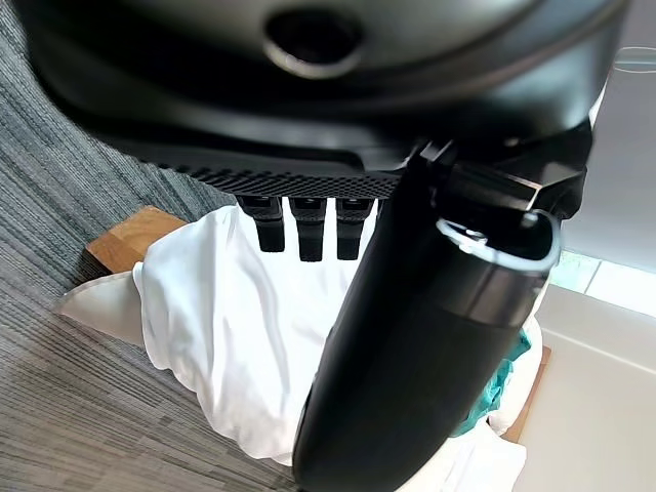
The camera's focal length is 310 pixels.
(1) Camera distance of point (123, 303)? Tell me briefly.
Solution: That's 17.8 inches.
(2) how far is it point (469, 373) to point (158, 337)
Tell me briefly.
Solution: Roughly 16.2 inches in a straight line.
(3) Tell me the distance between the camera and point (158, 337). Tell me briefly.
Solution: It's about 14.9 inches away.
